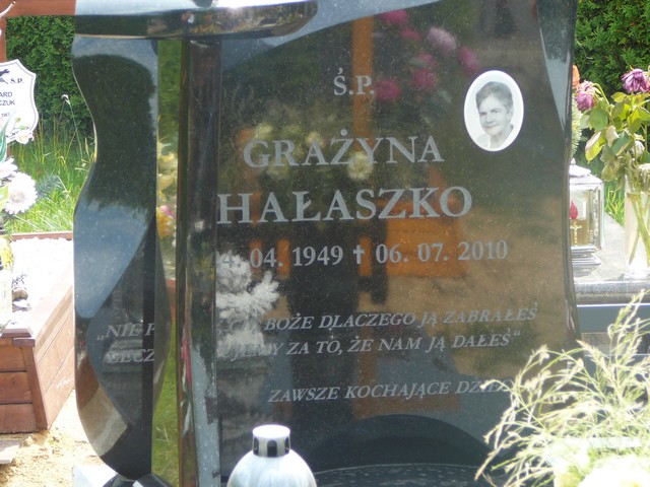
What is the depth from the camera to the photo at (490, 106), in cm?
350.0
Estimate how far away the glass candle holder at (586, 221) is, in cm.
445.0
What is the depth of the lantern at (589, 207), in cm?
445.0
